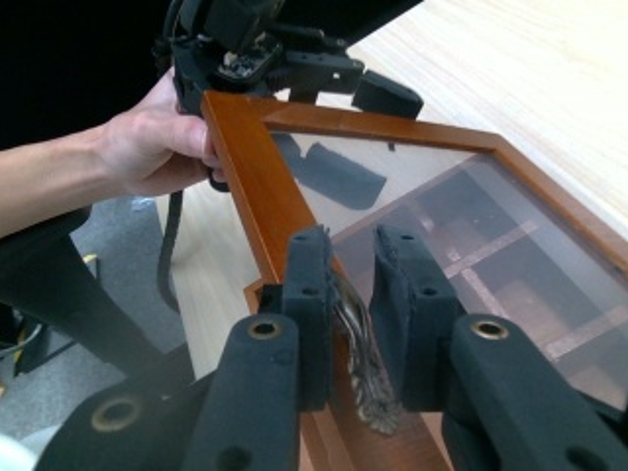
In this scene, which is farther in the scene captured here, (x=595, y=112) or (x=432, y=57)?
(x=432, y=57)

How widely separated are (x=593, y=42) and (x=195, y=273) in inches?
16.29

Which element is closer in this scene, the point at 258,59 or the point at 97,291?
the point at 258,59

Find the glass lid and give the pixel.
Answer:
(489, 224)

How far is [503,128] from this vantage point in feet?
1.176

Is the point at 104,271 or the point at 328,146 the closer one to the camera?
the point at 328,146

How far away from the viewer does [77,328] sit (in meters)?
0.462

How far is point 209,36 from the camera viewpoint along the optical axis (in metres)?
0.225

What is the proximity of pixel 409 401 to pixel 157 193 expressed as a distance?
25.6 centimetres

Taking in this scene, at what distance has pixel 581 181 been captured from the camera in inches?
12.04

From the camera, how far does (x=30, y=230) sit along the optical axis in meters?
0.349

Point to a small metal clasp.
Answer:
[360, 354]

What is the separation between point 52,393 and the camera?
43.45 inches

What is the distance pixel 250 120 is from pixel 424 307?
14.7cm

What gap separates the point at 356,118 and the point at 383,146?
2.2cm

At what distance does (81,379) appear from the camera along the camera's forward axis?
1099 millimetres

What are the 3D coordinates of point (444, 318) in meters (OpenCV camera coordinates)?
(0.024, 0.015, 0.079)

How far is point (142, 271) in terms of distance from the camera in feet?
4.252

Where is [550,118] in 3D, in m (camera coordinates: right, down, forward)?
(0.193, -0.095, 0.347)
